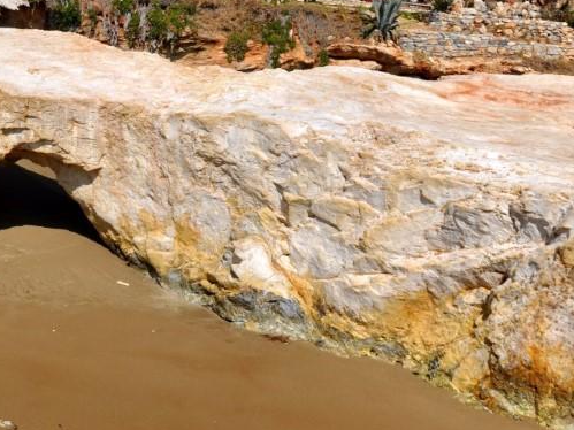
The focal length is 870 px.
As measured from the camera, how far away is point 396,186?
7.35m

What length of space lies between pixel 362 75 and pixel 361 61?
5169mm

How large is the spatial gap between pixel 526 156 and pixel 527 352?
64.7 inches

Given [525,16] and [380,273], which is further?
[525,16]

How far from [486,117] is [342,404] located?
3277 mm

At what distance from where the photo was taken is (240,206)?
26.1 ft

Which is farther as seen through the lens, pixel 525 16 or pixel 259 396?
pixel 525 16

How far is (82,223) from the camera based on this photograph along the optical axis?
9.83m

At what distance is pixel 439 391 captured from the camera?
6.91 meters

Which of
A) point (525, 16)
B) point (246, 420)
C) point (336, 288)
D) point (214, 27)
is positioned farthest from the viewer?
point (525, 16)

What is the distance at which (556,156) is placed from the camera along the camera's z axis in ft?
24.7

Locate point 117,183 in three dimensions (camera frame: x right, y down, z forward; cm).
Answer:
(-166, -31, 847)

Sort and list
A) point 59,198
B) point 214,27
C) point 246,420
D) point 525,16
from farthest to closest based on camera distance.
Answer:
1. point 525,16
2. point 214,27
3. point 59,198
4. point 246,420

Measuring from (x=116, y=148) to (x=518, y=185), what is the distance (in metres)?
3.56

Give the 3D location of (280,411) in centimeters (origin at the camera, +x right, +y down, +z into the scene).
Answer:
(-7, 142, 644)

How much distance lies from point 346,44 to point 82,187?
21.8 feet

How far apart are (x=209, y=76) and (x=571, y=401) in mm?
4420

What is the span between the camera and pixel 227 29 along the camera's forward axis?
2542 centimetres

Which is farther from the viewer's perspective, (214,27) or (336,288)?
(214,27)

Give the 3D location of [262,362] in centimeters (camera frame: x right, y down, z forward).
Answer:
(-22, 119, 712)

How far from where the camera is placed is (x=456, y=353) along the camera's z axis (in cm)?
701

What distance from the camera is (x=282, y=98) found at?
8314 mm

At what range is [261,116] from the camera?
789 centimetres
